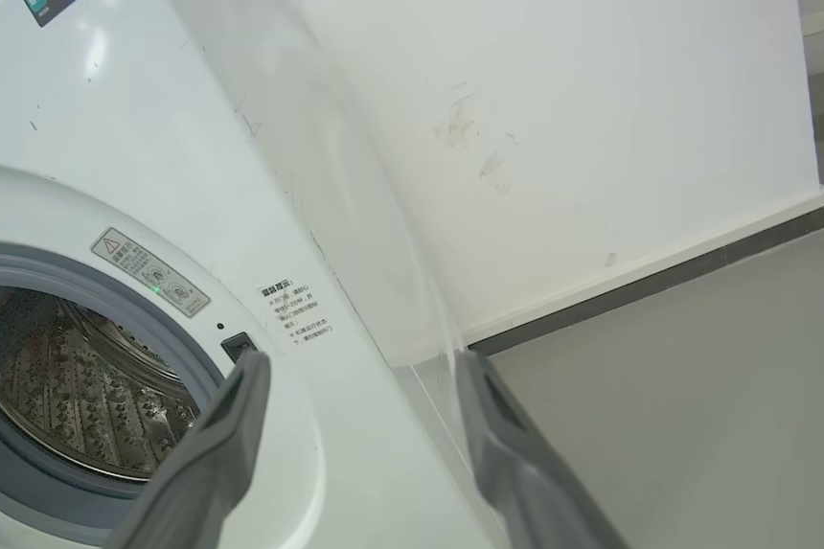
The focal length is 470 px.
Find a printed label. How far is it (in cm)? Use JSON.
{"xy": [114, 247], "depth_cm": 32.7}
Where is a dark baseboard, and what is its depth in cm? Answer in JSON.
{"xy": [812, 221], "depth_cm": 81.6}
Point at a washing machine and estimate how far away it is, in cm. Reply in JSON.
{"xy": [72, 204], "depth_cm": 31.1}
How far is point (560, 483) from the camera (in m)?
0.075
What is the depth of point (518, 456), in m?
0.081
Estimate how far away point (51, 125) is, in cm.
26.9
